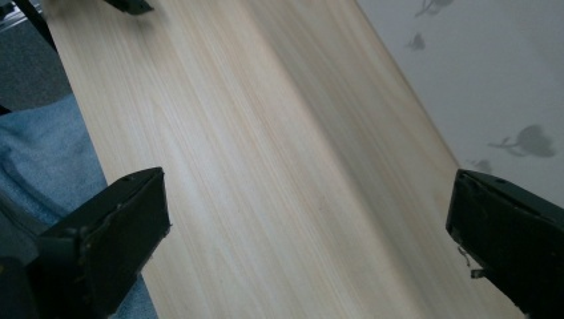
- Out of point (383,69) and point (48,100), which is closer in? Reply in plain English.
- I'd say point (383,69).
- Point (387,17) is less than 13 cm from camera, true?
- No.
- Distance from point (415,157) to point (387,17) (cm)? Roughly is fine. Reply in plain English.
- ~11 cm
- Estimate the real-world distance between point (48,100) and point (31,37). (Unit: cm) Roughly is fine. Reply in plain English.
- Close to 27 cm.
